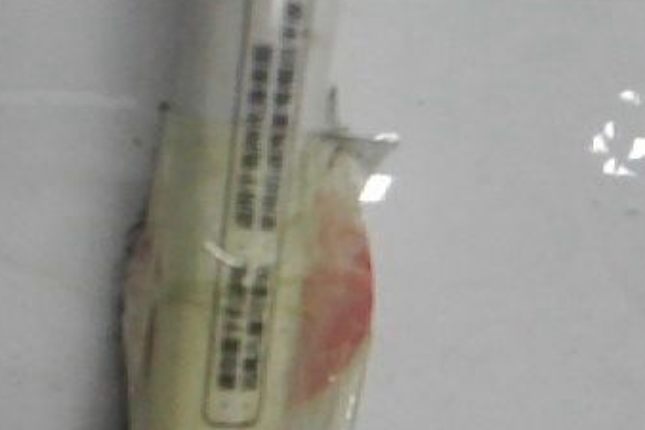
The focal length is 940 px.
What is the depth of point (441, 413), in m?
0.123
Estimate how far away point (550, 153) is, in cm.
11.6
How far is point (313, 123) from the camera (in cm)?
9.5
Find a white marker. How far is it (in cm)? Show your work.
Location: (212, 320)
Opposite edges: (128, 356), (288, 373)
Size in pixels = √((288 - 128)² + (373 - 356)²) = 161 px
Real size ≈ 1.7 cm
Distance = focal length · real size / size in pixels = 940 · 1.7 / 161 = 9.9 cm
